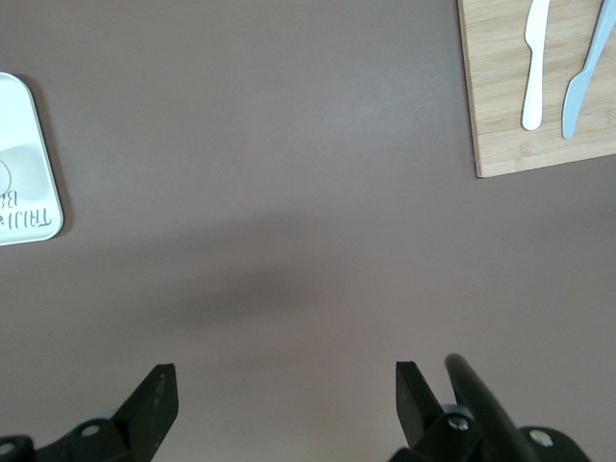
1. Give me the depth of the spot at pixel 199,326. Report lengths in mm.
539
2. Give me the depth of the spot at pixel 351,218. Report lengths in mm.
505
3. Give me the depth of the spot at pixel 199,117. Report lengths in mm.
484
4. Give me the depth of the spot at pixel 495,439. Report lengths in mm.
102
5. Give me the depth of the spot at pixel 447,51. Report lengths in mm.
462
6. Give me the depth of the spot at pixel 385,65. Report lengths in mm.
467
